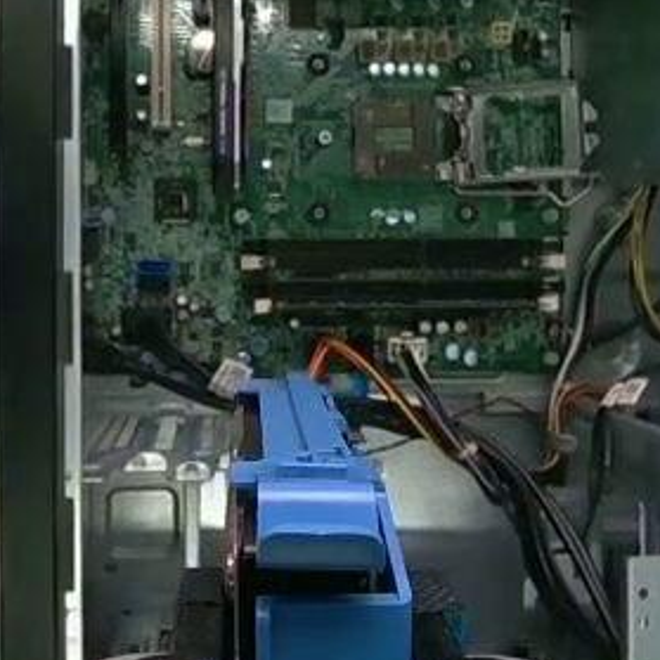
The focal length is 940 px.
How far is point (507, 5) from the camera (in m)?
0.480
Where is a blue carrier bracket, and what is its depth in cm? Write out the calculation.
Location: (334, 585)
Edge pixels: (253, 593), (406, 580)
Size in pixels = √((406 − 253)² + (593 − 580)²) = 154 px
True size ≈ 2.1 cm
Distance from the camera = focal length × true size / size in pixels = 940 × 2.1 / 154 = 12.8 cm
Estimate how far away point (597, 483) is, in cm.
41.5
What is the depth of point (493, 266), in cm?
47.3
